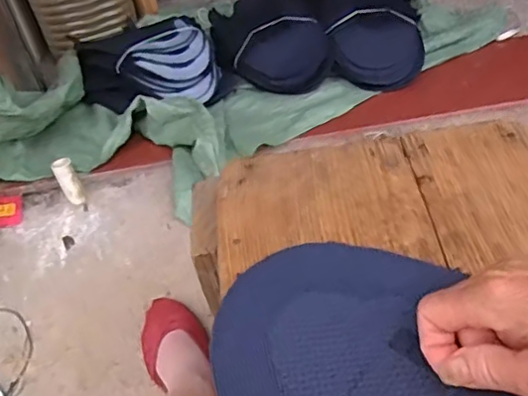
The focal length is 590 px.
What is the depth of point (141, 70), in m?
1.06
